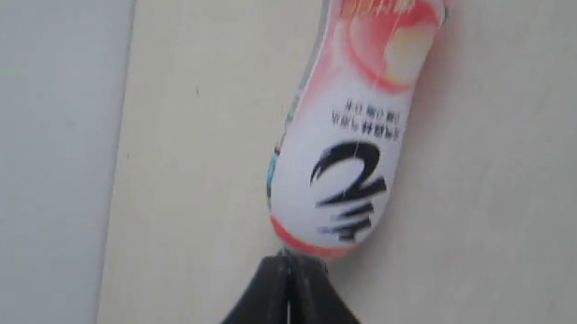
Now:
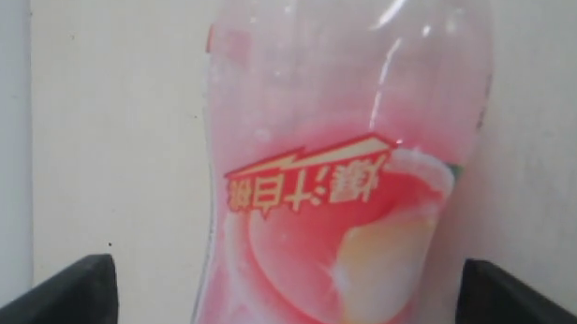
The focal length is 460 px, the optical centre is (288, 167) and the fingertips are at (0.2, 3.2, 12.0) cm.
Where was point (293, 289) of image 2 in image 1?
[366, 59]
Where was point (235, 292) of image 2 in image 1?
[336, 60]
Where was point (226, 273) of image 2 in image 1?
[331, 53]
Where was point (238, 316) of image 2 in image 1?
[336, 71]
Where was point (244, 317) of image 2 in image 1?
[339, 72]
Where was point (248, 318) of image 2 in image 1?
[342, 72]
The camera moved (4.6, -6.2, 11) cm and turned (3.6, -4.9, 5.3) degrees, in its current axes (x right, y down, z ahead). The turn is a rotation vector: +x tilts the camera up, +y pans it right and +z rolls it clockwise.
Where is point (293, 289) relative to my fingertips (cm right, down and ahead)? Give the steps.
In image 1: (366, 59)
Lens distortion: small
Without the rotation = (366, 59) rotated by (-3.6, 4.9, -5.3) degrees = (397, 79)
Shift in y = 79 - 289 = -210 px
Pixels from centre = 79 - 167 = -88 px
Depth = (focal length · move down - pixels from centre · move ahead) / shift = (460 · (-6.2) - (-88) · 11) / (-210) = (-2852 - (-968)) / (-210) = -1884 / (-210) = 9.0 cm
Right of the camera = (x - centre x) · depth / focal length = (293 - 288) · 9.0 / 460 = 0.1 cm
Down from the camera = (y - centre y) · depth / focal length = (289 - 167) · 9.0 / 460 = 2.4 cm
Offset = (right, down, depth) - fingertips = (0.1, 2.4, 9.0) - (0.2, 3.2, 12.0) = (-0.1, -0.8, -3.0) cm
Between the fingers? no
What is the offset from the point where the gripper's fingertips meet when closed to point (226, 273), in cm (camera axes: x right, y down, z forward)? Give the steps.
In image 1: (331, 53)
Lens distortion: small
Without the rotation = (331, 53) rotated by (-3.6, 4.9, -5.3) degrees = (361, 77)
Shift in y = 77 - 273 = -196 px
Pixels from centre = 77 - 167 = -90 px
Depth = (focal length · move down - pixels from centre · move ahead) / shift = (460 · (-6.2) - (-90) · 11) / (-196) = (-2852 - (-990)) / (-196) = -1862 / (-196) = 9.5 cm
Right of the camera = (x - centre x) · depth / focal length = (226 - 288) · 9.5 / 460 = -1.3 cm
Down from the camera = (y - centre y) · depth / focal length = (273 - 167) · 9.5 / 460 = 2.2 cm
Offset = (right, down, depth) - fingertips = (-1.3, 2.2, 9.5) - (0.2, 3.2, 12.0) = (-1.5, -1.0, -2.5) cm
Between the fingers? maybe
